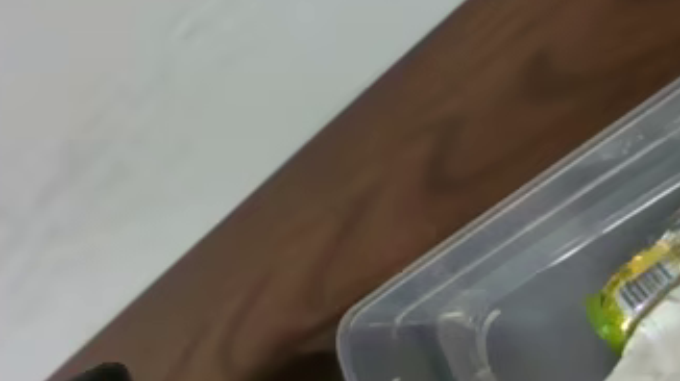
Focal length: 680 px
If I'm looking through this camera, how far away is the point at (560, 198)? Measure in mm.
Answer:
292 mm.
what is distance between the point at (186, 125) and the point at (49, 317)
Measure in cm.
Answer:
27.5 cm.
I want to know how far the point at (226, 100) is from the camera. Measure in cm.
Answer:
45.3 cm.
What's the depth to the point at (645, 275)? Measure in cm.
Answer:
30.1 cm.
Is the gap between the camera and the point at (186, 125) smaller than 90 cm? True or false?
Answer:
True.
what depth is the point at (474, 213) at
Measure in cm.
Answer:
41.3 cm.
